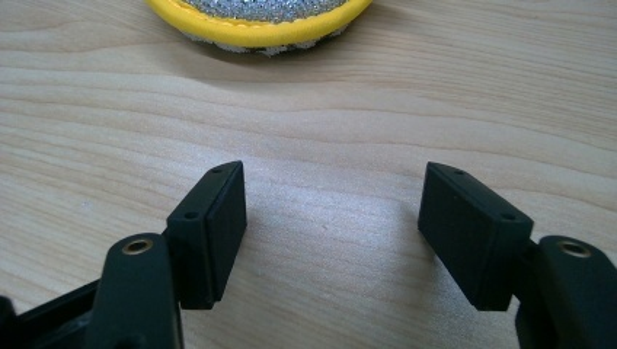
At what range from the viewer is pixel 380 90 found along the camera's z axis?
137 mm

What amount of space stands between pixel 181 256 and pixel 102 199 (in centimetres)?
6.6

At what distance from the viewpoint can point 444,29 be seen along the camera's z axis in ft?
0.514

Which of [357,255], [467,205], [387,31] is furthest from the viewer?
[387,31]

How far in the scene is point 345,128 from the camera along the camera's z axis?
12.8cm

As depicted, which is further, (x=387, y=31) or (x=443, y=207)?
(x=387, y=31)

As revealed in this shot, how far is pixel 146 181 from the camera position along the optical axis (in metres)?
0.116

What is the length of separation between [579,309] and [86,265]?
126mm

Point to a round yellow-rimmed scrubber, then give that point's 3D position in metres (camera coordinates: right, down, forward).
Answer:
(258, 19), at (-0.020, -0.061, 0.124)

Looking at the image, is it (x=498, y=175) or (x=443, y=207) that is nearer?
(x=443, y=207)

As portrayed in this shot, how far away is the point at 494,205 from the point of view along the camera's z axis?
70 millimetres

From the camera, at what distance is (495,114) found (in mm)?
132

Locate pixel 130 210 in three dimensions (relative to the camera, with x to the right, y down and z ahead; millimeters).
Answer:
(-62, 13, 110)

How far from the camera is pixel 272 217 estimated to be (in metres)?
0.110

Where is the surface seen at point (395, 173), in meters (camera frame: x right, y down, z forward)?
(0.033, 0.000, 0.119)

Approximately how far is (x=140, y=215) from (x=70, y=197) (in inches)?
1.10

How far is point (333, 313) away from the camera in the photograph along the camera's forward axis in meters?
0.096

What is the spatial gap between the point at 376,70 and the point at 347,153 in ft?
0.153
